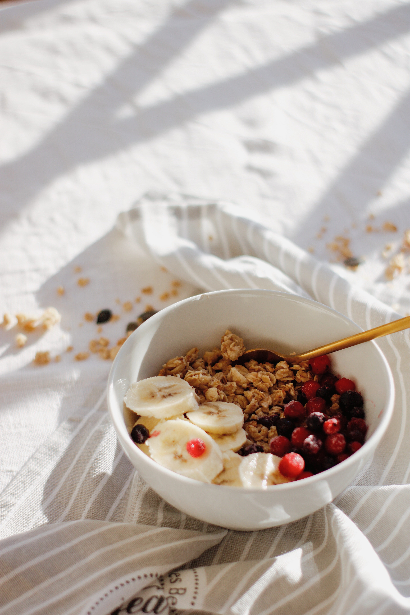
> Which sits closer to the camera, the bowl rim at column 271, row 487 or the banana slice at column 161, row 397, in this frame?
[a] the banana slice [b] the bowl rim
b
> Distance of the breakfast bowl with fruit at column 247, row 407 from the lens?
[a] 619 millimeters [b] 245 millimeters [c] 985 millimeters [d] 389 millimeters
d
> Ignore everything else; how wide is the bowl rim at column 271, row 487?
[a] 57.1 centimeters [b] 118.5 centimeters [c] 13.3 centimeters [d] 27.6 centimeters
c
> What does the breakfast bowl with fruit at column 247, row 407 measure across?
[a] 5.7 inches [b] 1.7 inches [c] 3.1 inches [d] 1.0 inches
a
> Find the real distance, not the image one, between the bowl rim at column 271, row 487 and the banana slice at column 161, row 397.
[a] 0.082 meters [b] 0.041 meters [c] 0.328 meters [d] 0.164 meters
a
